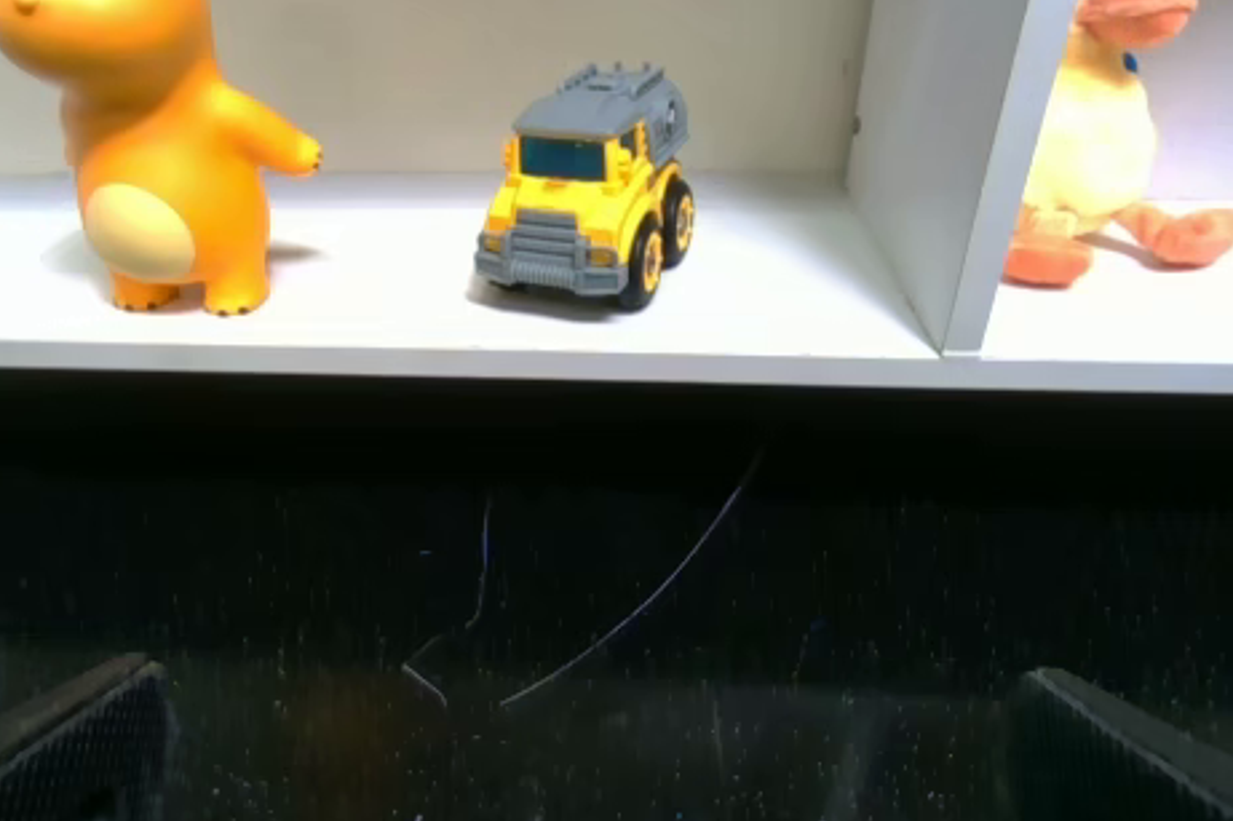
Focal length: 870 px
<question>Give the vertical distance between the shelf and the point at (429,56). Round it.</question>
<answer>Roughly 6 centimetres</answer>
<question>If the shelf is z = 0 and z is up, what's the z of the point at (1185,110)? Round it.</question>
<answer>Roughly 4 centimetres</answer>
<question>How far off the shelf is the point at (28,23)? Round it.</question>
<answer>Roughly 11 centimetres</answer>
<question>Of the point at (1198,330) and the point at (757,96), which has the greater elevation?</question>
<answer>The point at (757,96)</answer>
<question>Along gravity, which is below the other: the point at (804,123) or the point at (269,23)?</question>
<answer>The point at (804,123)</answer>
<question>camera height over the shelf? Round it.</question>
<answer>Roughly 15 centimetres</answer>
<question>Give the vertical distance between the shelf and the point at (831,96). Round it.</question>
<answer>Roughly 3 centimetres</answer>
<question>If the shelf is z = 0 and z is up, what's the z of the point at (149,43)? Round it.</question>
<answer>Roughly 10 centimetres</answer>
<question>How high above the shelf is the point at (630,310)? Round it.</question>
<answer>Roughly 0 centimetres</answer>
